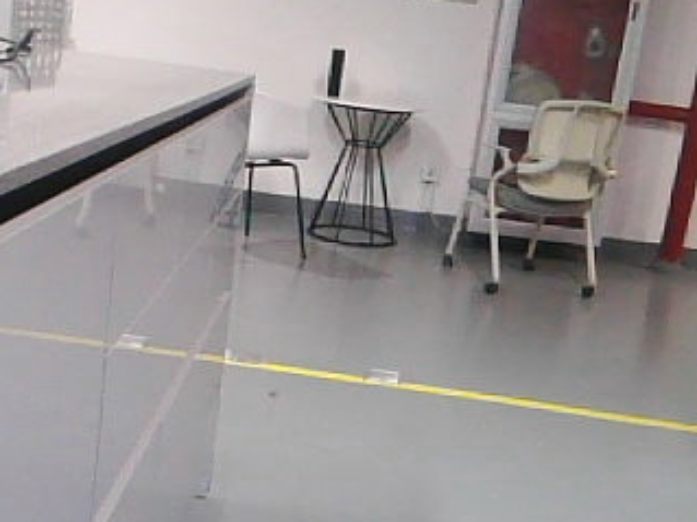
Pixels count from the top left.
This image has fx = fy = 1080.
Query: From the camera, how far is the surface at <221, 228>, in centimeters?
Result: 200
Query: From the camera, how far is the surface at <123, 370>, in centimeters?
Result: 121
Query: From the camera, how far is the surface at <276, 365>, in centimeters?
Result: 347
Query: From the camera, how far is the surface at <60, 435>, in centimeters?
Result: 94
